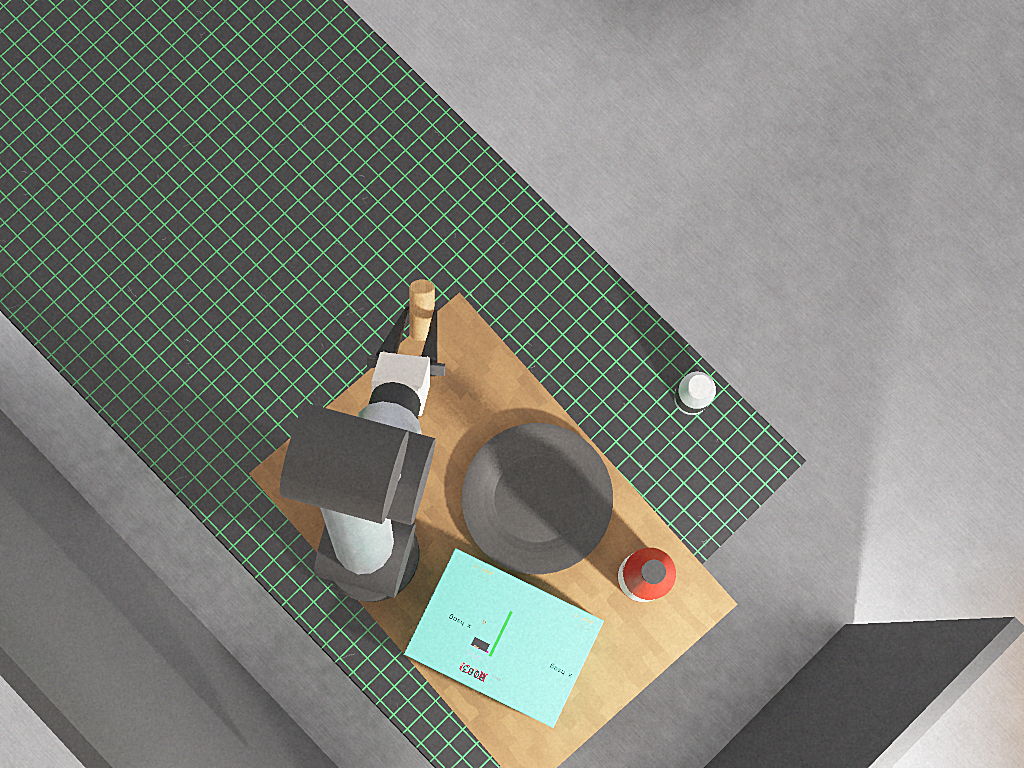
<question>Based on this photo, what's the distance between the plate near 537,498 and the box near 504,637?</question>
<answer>0.20 m.</answer>
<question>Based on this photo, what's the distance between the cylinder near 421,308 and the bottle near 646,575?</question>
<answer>0.43 m.</answer>
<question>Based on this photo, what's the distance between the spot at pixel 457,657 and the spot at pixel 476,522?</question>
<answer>0.19 m.</answer>
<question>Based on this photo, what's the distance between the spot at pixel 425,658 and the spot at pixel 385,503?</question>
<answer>0.58 m.</answer>
